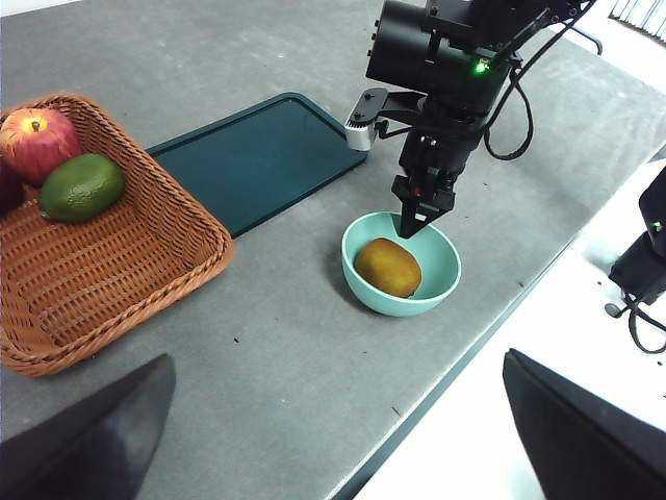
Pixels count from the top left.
Question for the scene: gripper goes 50 cm ahead in its facing direction — is the green fruit at 79,190 still beyond it? Return a boolean. -> False
Distance of the mint-teal bowl at 438,257 from the lens? -> About 48.9 cm.
Sideways, where's the mint-teal bowl at 438,257 compared to the fingertips? -> 10.0 cm to the right.
How far apart sideways are the gripper tips and the green fruit at 79,190, and in what direction? -> 24.6 cm to the left.
